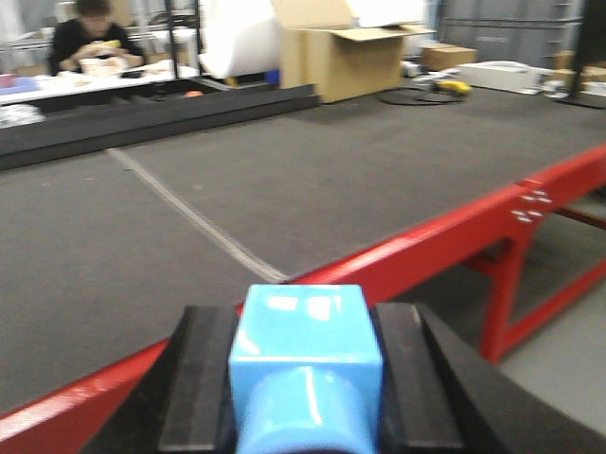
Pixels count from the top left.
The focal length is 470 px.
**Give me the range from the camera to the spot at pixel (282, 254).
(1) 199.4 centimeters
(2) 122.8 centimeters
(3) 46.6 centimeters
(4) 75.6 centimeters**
(4) 75.6 centimeters

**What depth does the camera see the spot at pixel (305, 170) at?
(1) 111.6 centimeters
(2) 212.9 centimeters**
(1) 111.6 centimeters

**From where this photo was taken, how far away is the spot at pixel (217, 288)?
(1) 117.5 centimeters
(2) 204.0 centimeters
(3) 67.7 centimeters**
(3) 67.7 centimeters

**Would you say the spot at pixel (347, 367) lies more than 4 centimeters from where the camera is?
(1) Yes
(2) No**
(1) Yes

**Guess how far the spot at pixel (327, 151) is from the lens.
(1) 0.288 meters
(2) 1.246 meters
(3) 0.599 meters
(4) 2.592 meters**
(2) 1.246 meters

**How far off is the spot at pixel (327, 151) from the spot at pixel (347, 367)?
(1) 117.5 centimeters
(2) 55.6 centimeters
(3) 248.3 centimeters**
(1) 117.5 centimeters

